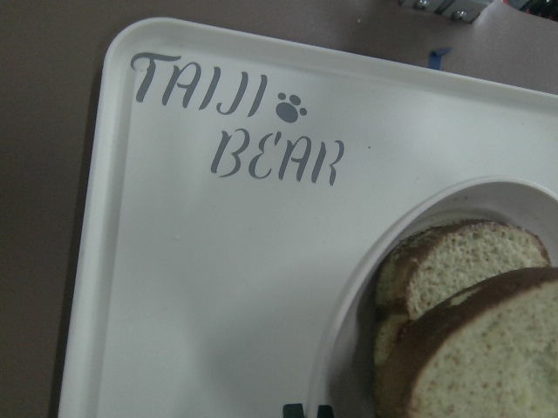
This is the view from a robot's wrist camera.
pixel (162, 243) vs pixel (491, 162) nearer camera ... Pixel (162, 243).
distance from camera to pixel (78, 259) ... 0.208 m.
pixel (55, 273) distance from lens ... 0.204 m.
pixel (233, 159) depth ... 0.241 m.
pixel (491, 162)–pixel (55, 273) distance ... 0.292 m.
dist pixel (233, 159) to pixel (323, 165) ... 0.058 m.
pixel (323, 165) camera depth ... 0.257 m.
